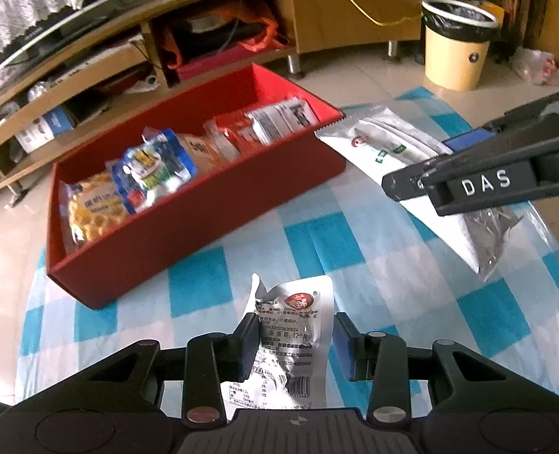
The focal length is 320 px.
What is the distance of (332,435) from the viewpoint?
51mm

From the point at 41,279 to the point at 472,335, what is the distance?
43.1 cm

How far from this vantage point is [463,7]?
75.2cm

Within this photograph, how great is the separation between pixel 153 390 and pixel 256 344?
6.4cm

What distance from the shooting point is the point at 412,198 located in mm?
163

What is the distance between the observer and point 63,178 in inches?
12.12

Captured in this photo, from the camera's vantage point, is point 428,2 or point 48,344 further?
point 428,2

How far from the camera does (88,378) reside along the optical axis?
0.220ft

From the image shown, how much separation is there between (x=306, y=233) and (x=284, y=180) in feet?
0.166

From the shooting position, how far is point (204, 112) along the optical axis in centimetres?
37.5

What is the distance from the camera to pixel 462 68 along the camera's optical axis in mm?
794

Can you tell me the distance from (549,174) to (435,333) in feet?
0.509

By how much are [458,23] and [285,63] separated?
604 millimetres

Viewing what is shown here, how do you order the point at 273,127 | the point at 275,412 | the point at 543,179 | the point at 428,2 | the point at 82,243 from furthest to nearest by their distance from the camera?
the point at 428,2
the point at 273,127
the point at 82,243
the point at 543,179
the point at 275,412

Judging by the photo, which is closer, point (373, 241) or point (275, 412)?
point (275, 412)

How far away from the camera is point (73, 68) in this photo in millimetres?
682

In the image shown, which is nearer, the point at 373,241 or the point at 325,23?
the point at 373,241

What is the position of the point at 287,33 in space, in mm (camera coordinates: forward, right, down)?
(865, 17, -614)

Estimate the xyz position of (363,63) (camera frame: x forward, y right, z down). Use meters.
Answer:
(1.011, 0.295, -0.601)

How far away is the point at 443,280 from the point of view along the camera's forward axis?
0.220m

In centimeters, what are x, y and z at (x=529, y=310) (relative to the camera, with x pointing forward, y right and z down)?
(19.0, 20.2, 6.4)

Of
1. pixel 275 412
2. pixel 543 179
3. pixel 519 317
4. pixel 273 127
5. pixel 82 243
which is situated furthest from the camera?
pixel 273 127

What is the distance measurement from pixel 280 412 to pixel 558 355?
25.1 cm
